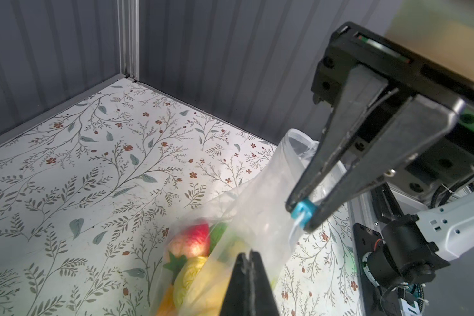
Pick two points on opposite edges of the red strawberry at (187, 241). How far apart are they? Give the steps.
True span ≈ 5.5 cm
Edge pixels: (168, 244), (209, 239)
Apparent span = √((209 − 168)² + (244 − 239)²) = 41 px
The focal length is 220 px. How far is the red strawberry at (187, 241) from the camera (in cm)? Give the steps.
Depth = focal length × true span ÷ apparent span = 220 × 5.5 ÷ 41 = 29.5 cm
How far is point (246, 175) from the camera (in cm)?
52.3
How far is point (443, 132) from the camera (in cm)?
9.6
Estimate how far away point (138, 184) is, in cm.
42.0
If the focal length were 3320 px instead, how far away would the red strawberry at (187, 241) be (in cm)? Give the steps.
Depth = focal length × true span ÷ apparent span = 3320 × 5.5 ÷ 41 = 445.4 cm
